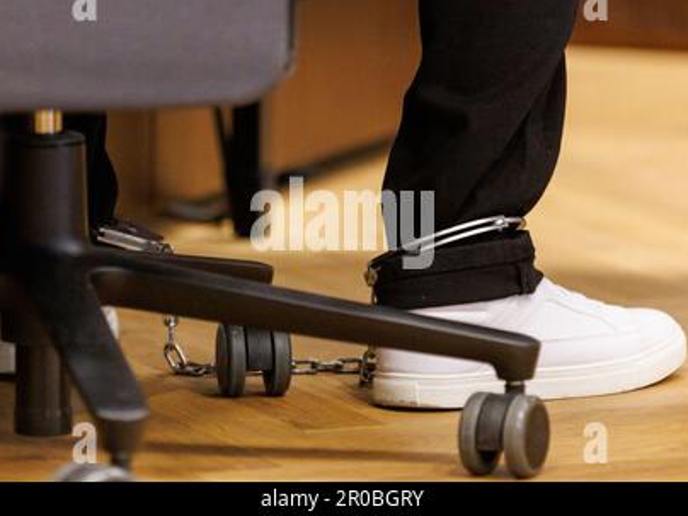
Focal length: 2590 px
Find the distance between the black chair leg at (303, 314) and the camera. Answer: 2.17 metres
Find the distance between the black trouser hem at (462, 275) and the camera. Answer: 2.40 metres
Find the distance between pixel (312, 302) and the camera. Answer: 2.17 metres
Find the distance between the white sneaker sole at (538, 385) and the camera. Answer: 2.44 metres
Find the distance between the white sneaker at (564, 351) and the camera. Answer: 2.45 metres
Find the distance between pixel (205, 97) and the camera. Answer: 2.06 metres
